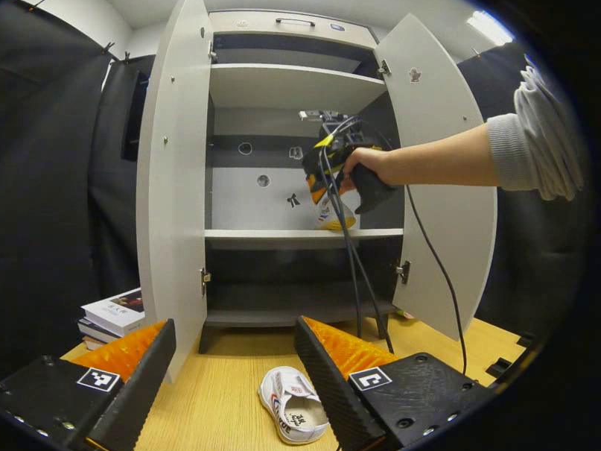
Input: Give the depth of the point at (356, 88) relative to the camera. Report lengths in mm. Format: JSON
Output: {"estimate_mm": 556}
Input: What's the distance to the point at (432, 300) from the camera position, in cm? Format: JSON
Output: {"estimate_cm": 40.7}
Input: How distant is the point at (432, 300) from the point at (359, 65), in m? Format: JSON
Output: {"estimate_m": 0.779}
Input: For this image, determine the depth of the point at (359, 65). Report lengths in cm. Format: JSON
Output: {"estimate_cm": 60.3}
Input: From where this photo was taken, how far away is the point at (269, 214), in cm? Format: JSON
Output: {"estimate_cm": 74.4}
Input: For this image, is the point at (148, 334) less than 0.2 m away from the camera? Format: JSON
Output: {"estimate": true}
